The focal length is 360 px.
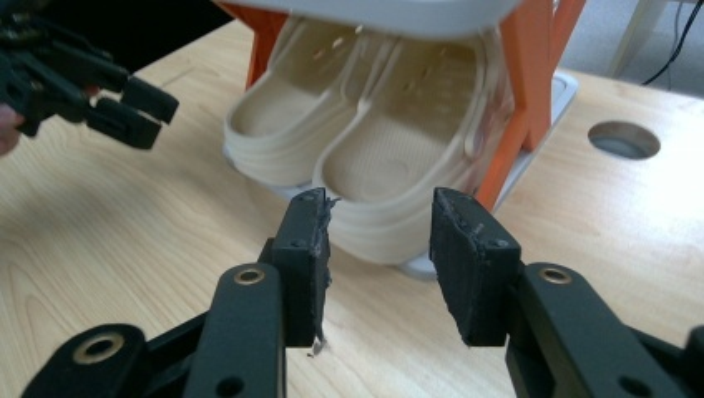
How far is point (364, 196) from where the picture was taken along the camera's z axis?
0.765 ft

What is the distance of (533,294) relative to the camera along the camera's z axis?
0.07m

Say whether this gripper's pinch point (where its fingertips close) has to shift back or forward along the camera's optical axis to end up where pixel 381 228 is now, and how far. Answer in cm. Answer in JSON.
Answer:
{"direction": "forward", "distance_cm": 9.1}

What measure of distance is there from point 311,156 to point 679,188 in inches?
10.52

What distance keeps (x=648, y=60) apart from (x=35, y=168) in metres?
1.92

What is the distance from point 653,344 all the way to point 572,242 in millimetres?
204

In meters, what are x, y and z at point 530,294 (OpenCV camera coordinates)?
(0.033, 0.018, 0.066)

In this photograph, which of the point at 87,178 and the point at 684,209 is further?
the point at 87,178

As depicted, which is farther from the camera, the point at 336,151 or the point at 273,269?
the point at 336,151

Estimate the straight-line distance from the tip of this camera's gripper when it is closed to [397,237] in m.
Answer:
0.10

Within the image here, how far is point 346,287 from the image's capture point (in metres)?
0.24

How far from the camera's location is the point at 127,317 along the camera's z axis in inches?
9.75

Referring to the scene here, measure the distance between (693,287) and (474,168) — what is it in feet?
0.47

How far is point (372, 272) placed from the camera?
0.804 feet

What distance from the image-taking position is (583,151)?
291mm

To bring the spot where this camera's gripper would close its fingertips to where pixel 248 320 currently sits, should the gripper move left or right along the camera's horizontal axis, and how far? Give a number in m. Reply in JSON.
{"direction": "left", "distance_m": 0.025}

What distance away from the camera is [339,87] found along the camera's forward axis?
0.28m

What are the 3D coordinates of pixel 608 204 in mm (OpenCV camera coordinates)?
(183, 4, 255)

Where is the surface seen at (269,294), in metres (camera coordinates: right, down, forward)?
(-0.015, 0.017, 0.065)

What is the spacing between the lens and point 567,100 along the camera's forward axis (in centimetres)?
31.7

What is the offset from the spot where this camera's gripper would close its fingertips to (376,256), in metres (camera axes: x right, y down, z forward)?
(0.006, 0.028, 0.106)

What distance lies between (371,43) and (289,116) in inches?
3.65

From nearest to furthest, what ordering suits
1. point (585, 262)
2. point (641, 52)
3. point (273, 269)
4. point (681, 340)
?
point (273, 269)
point (681, 340)
point (585, 262)
point (641, 52)

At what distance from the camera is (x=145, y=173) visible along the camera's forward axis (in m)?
0.35

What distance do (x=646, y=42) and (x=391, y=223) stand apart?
6.266ft

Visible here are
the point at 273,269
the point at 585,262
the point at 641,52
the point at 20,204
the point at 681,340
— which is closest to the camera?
the point at 273,269
